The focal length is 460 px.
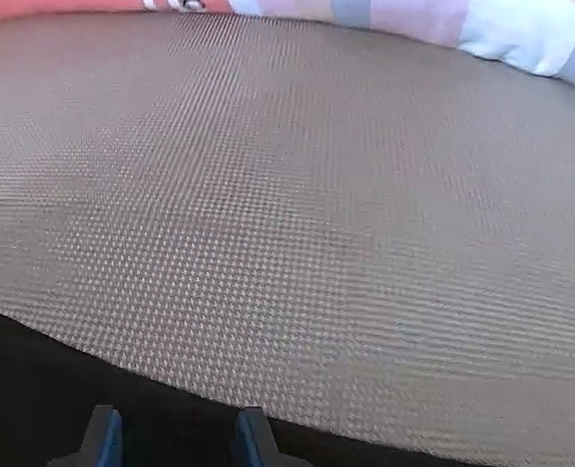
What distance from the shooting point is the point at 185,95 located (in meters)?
0.276

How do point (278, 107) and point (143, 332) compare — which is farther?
point (278, 107)

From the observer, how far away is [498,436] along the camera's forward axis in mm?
153

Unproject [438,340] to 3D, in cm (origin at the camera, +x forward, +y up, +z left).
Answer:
(17.8, -4.1, -6.3)

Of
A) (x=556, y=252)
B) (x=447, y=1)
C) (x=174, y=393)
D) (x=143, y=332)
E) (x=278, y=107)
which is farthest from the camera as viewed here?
(x=447, y=1)

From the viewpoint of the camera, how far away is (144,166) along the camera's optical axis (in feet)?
0.745

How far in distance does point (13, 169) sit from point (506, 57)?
410mm

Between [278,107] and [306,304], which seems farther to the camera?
[278,107]

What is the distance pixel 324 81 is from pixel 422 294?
0.570 ft

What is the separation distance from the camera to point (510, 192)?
252 mm

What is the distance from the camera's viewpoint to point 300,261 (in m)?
0.196

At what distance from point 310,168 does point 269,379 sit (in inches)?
4.67

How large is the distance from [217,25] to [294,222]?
0.231 meters

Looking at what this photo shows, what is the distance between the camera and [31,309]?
16.3cm

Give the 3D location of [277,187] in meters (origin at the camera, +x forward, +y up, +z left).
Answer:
(0.226, 0.023, 0.004)

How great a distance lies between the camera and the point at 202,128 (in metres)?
0.253

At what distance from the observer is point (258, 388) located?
6.10 inches

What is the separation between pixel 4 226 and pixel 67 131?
0.078 metres

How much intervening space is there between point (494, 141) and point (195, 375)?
24.7cm

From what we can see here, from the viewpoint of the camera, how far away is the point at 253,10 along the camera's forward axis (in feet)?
1.202

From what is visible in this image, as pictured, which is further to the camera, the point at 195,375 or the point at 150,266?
the point at 150,266

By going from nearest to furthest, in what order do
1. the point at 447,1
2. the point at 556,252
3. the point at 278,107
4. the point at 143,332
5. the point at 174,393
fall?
1. the point at 174,393
2. the point at 143,332
3. the point at 556,252
4. the point at 278,107
5. the point at 447,1

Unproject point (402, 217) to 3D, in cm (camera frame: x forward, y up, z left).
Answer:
(22.2, 0.9, -5.7)
